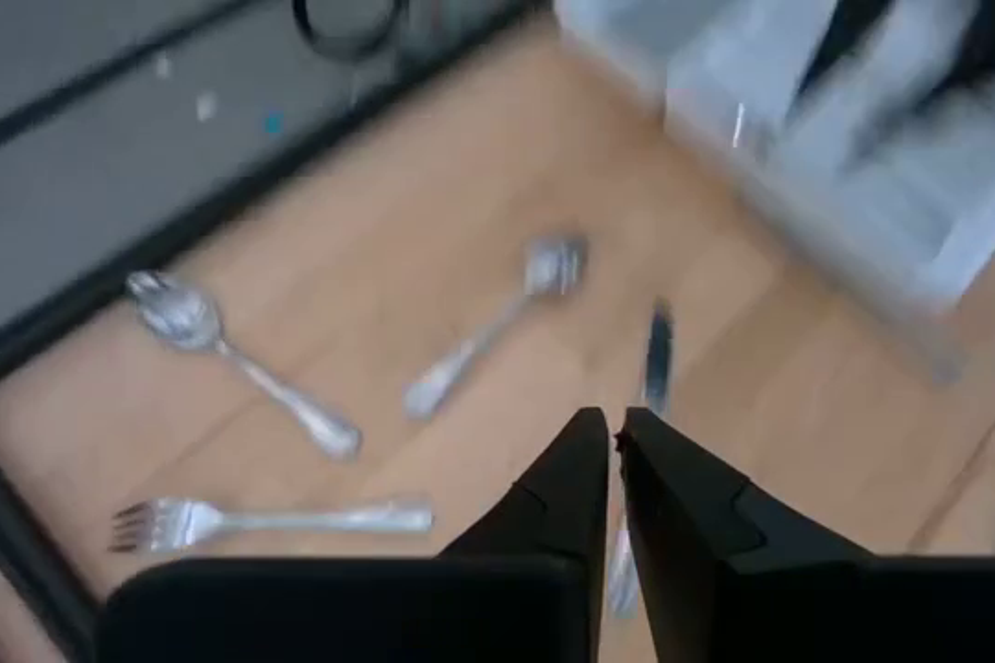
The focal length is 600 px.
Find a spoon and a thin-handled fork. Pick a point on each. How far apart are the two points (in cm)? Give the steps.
Spoon: pixel (177, 310), depth ≈ 38.8 cm
Thin-handled fork: pixel (170, 523), depth ≈ 34.7 cm
Difference across the image ≈ 12.9 cm
Depth difference = 38.8 − 34.7 = 4.1 cm
Total distance = √(difference across the image² + depth difference²) = √(12.9² + 4.1²) = 13.5 cm
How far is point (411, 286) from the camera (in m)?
0.430
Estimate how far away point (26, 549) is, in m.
0.332
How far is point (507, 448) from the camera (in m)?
0.399
